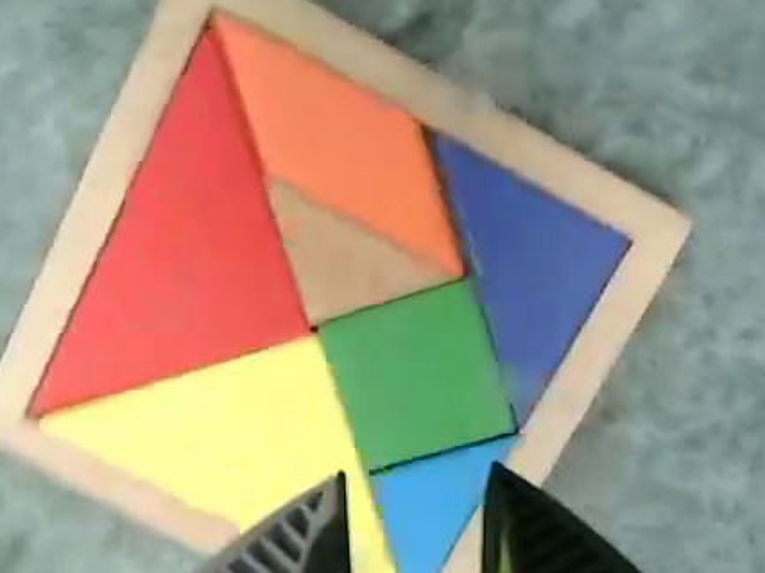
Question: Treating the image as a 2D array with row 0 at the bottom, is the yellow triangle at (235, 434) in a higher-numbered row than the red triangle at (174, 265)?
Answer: no

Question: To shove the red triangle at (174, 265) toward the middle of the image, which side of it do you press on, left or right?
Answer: left

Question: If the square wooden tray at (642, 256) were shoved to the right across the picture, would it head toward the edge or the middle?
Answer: the edge

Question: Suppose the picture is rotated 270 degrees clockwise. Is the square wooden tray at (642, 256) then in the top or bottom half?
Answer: top

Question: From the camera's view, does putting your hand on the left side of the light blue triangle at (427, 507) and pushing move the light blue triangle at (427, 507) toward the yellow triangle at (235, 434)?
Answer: no

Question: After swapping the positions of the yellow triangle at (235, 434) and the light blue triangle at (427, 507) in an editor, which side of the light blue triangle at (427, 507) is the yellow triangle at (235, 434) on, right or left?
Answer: right

